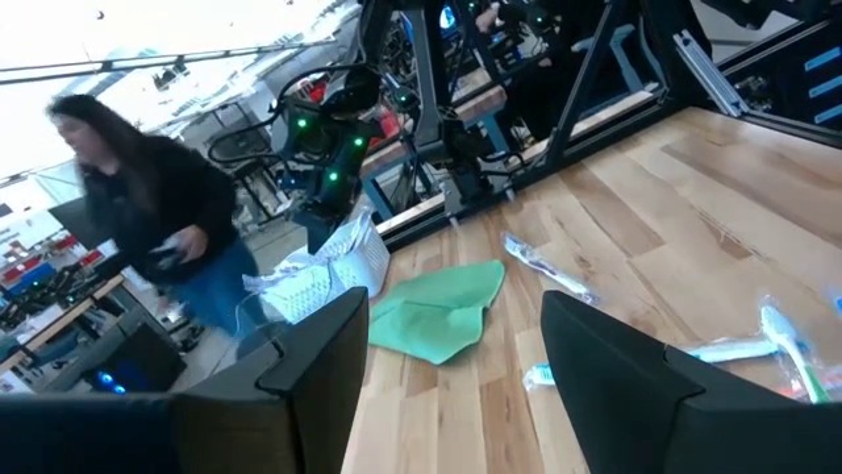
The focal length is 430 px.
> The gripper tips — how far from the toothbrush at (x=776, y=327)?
28 cm
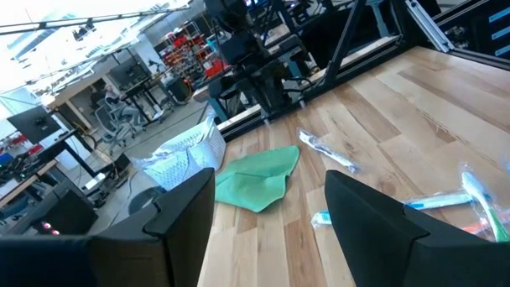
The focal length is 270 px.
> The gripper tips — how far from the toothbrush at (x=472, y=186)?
28 cm
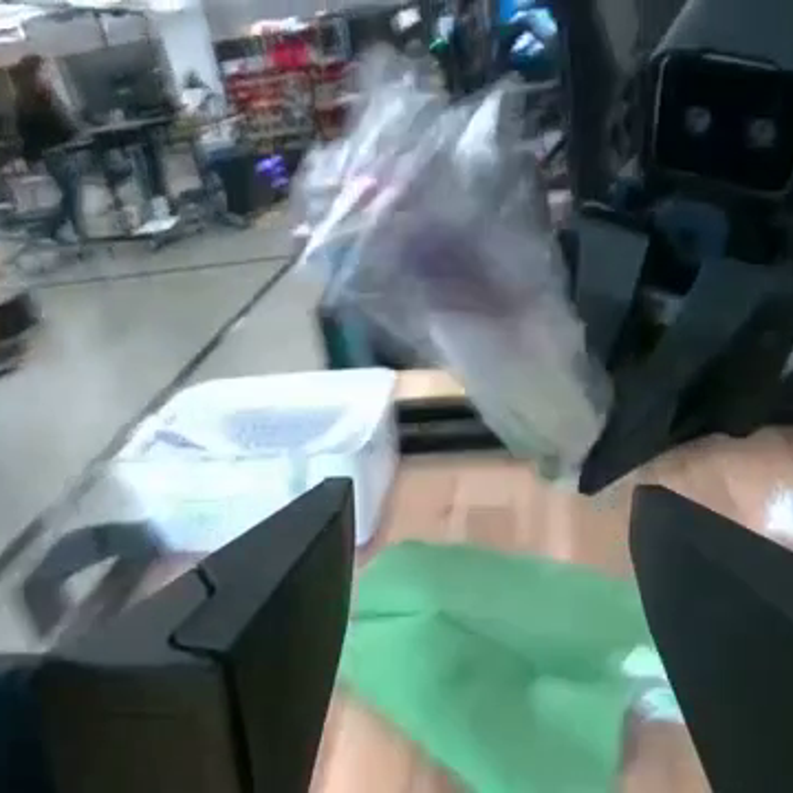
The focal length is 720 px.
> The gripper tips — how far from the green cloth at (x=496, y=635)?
33 cm
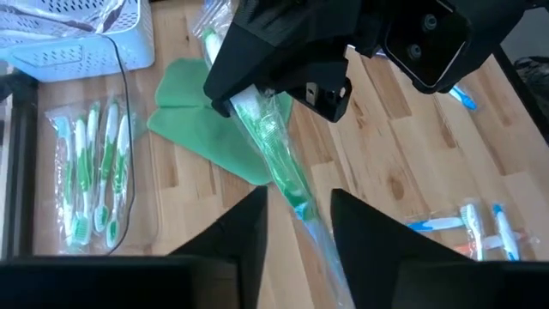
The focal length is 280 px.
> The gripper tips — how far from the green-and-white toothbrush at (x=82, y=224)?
34 cm
